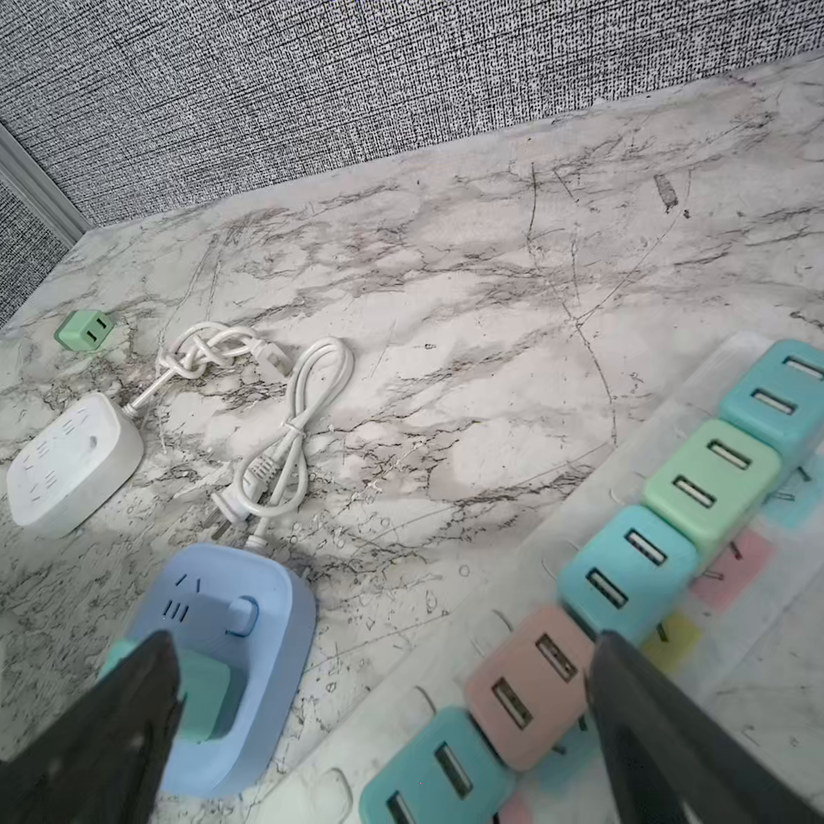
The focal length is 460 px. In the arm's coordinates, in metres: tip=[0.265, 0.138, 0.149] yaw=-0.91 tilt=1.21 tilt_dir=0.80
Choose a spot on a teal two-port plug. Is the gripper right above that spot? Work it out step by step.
Teal two-port plug: at (629, 573)
Spot straight below the gripper: (508, 753)
Offset right in the image ~ 0.057 m
Offset up in the image ~ 0.034 m
Image right, in the arm's axes = (cos(yaw), sin(yaw)) = (cos(-0.91), sin(-0.91)) = (0.614, -0.790)
Image up, in the arm's axes = (-sin(yaw), cos(yaw)) = (0.790, 0.614)
Move = offset right * image right + offset up * image up = 0.057 * (0.614, -0.790) + 0.034 * (0.790, 0.614) = (0.062, -0.024) m
Target = tip + move = (0.265, 0.138) + (0.062, -0.024) = (0.327, 0.114) m
Length of the move = sqrt(0.062**2 + (-0.024)**2) = 0.066 m
Lined up (within 0.02 m)? 0.066 >= 0.02, so no
